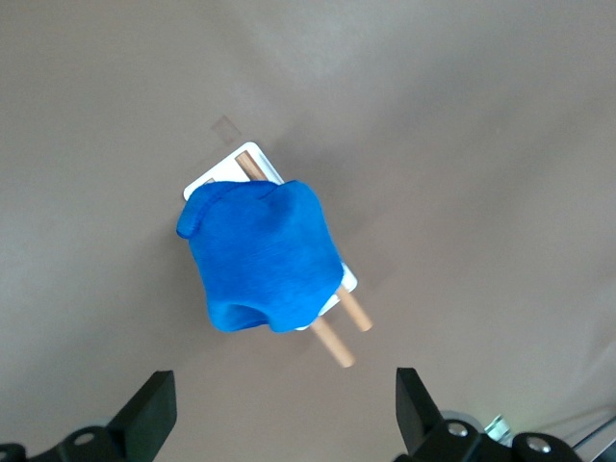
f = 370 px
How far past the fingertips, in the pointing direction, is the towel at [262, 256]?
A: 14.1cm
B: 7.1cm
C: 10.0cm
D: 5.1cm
A
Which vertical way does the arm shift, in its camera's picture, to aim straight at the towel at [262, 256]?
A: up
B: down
A
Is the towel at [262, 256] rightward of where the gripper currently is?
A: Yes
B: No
B
